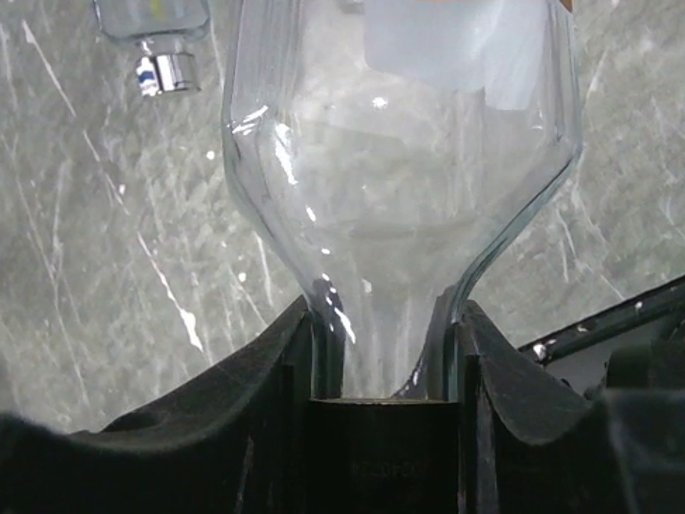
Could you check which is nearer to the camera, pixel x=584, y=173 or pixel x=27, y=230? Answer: pixel x=584, y=173
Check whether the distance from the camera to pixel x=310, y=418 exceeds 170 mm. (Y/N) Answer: N
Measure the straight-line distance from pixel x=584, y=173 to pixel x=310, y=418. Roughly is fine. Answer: 251 mm
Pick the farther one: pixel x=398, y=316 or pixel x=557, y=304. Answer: pixel x=557, y=304
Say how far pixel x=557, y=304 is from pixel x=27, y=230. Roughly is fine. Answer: 523 mm
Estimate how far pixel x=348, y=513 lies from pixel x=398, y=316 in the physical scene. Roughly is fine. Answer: 40 mm
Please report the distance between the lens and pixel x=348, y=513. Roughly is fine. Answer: 117 mm
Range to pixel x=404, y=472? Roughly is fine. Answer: 117 mm
